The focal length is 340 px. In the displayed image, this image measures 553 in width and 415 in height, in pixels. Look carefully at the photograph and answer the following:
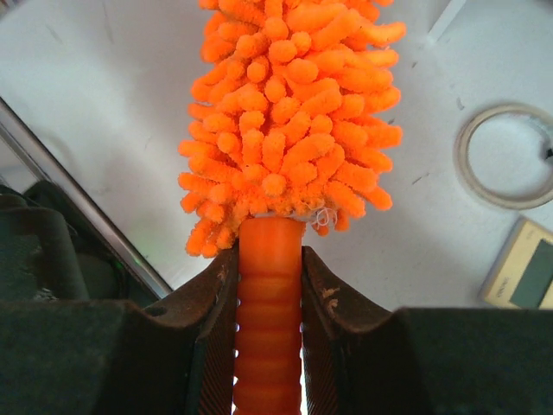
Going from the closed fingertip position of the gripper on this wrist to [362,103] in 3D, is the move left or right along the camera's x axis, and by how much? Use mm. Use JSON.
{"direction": "right", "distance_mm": 30}

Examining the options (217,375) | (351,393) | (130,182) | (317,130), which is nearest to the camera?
(351,393)

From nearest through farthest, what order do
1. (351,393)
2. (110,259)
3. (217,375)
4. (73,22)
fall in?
(351,393), (217,375), (110,259), (73,22)

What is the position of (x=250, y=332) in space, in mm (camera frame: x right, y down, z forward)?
(-8, 39, 111)

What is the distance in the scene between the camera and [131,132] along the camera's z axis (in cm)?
30.2

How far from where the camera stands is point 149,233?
28.8 centimetres

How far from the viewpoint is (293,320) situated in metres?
0.114

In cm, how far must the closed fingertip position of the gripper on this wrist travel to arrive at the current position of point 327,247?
14.5

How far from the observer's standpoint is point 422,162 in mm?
299

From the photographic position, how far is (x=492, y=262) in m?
0.286

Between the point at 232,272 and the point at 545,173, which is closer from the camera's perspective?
the point at 232,272

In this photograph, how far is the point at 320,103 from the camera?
108 millimetres

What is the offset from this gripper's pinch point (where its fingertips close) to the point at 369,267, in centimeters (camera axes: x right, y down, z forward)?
(8.0, 3.0, 13.5)

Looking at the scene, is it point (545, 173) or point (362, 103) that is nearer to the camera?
point (362, 103)

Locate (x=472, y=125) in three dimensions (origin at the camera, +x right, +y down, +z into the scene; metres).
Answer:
(0.174, -0.076, 0.301)

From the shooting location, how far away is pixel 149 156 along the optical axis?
29.9 cm

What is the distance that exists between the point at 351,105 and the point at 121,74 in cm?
27.4

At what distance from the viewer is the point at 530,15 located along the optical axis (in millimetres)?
322

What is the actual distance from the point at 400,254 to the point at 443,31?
207 mm

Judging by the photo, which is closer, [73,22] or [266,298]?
[266,298]

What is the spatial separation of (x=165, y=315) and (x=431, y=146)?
29.0 cm

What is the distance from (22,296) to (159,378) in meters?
0.137

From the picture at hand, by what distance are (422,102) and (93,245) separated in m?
0.310

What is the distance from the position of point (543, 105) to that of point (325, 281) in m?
0.328

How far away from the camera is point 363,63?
0.116 meters

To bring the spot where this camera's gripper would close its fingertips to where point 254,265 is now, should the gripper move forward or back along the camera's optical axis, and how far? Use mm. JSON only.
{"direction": "back", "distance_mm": 31}

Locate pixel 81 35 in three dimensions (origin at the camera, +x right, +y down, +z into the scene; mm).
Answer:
(-181, -165, 317)
